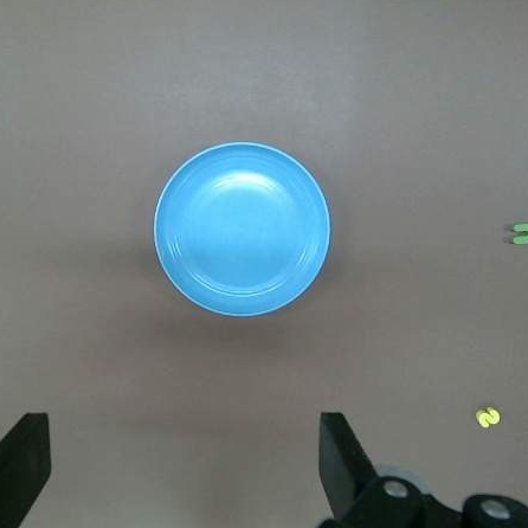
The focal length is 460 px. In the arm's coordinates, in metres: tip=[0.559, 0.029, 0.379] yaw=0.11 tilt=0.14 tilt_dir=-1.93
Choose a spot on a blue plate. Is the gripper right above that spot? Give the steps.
Blue plate: at (243, 227)
Going straight down, the gripper lands at: (225, 233)
Gap right in the picture ≈ 0.020 m
Gap up in the picture ≈ 0.006 m
Picture right, in the arm's axes = (cos(yaw), sin(yaw)) = (cos(0.11), sin(0.11)) = (0.994, 0.110)
Picture up, in the arm's axes = (-sin(yaw), cos(yaw)) = (-0.110, 0.994)
Move = gap right × picture right + gap up × picture up = 0.020 × (0.994, 0.110) + 0.006 × (-0.110, 0.994) = (0.019, 0.008) m
Target = tip + move = (0.559, 0.029) + (0.019, 0.008) = (0.578, 0.037) m
Distance to move = √(0.019² + 0.008²) = 0.021 m
Lined up (within 0.02 m)? 0.021 ≥ 0.02, so no
